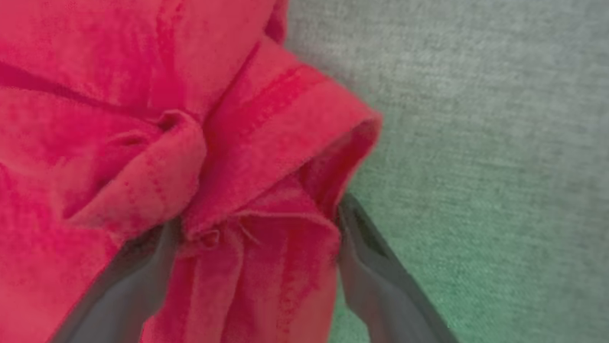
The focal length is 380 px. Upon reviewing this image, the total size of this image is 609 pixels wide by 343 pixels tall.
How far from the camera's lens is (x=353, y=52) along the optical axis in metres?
0.094

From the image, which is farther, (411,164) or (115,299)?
(411,164)

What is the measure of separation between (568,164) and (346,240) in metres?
0.057

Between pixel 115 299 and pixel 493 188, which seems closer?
pixel 115 299

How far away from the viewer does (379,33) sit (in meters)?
0.094

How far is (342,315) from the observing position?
10.4 centimetres

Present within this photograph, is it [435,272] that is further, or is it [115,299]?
[435,272]

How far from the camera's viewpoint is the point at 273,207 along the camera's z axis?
8.7 cm

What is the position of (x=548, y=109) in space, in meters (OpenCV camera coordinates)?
(0.058, -0.015, 0.097)

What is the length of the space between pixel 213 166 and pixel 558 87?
0.084m

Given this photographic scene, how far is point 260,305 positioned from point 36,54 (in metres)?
0.086

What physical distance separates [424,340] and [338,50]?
64mm

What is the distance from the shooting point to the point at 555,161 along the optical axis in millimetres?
99

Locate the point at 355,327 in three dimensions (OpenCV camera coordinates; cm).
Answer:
(1.3, 4.0, 10.5)

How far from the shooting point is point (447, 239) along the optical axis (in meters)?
0.102

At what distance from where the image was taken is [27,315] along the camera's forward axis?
10.4 centimetres

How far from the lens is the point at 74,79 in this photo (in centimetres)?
8.7

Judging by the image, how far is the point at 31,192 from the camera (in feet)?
0.316

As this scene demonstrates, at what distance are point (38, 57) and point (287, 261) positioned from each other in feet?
0.269

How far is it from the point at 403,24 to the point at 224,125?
50mm

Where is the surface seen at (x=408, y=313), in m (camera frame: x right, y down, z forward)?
(0.018, 0.026, 0.074)
